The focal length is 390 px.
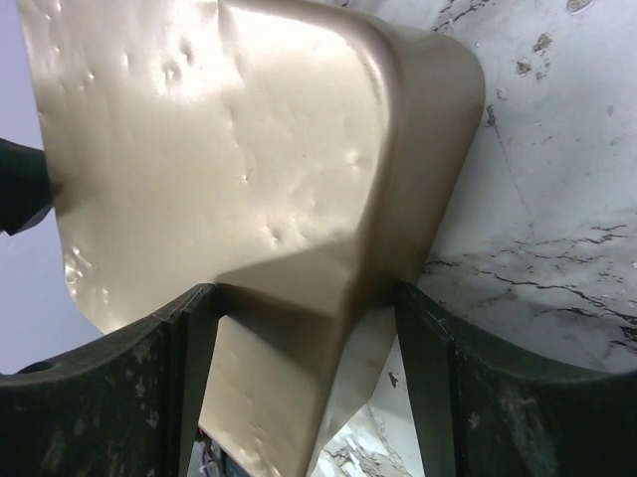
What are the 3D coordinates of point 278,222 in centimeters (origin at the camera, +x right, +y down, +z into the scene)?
(-1.3, -0.6, 11.3)

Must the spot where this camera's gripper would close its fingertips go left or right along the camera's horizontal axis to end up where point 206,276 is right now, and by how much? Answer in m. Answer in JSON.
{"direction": "left", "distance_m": 0.037}

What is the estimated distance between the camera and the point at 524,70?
112 mm

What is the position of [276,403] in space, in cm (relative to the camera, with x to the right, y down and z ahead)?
(-1.6, 5.8, 13.9)

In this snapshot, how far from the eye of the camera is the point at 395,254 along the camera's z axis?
0.117 meters

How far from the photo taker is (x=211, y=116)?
0.387 ft

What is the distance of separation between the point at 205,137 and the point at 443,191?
0.258 ft

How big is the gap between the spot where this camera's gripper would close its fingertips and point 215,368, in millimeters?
52

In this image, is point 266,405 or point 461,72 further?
point 266,405

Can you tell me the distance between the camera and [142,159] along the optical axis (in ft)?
0.478

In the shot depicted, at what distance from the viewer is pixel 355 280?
0.340ft

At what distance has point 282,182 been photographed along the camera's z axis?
10.8 centimetres

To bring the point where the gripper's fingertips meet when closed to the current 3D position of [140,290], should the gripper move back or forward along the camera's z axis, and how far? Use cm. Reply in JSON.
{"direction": "forward", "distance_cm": 2.9}

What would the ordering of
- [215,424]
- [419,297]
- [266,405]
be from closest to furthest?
[419,297] → [266,405] → [215,424]

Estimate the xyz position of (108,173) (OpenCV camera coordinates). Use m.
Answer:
(-0.090, -0.029, 0.165)

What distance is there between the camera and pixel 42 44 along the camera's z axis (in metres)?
0.165

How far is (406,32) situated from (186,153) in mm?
78

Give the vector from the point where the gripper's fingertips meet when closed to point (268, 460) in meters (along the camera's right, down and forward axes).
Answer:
(-0.015, 0.067, 0.003)

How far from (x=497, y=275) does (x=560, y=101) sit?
0.183 feet

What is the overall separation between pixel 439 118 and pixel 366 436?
0.577ft

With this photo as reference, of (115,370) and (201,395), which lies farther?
(201,395)

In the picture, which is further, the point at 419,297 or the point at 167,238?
the point at 167,238

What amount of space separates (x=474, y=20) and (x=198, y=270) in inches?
4.99

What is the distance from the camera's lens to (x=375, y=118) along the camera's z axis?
86 millimetres

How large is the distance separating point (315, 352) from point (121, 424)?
5.6 centimetres

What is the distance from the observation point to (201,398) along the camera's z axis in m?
0.127

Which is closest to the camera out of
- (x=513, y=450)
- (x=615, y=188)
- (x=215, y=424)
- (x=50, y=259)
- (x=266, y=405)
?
(x=513, y=450)
